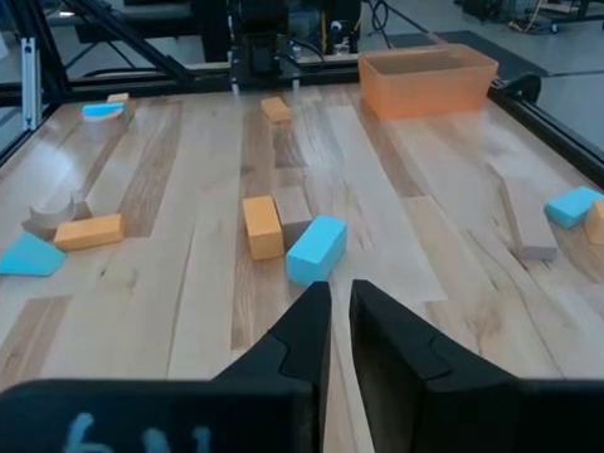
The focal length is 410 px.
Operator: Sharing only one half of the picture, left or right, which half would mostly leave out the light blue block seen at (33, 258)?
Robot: right
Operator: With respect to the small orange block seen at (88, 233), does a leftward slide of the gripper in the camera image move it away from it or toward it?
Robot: toward it
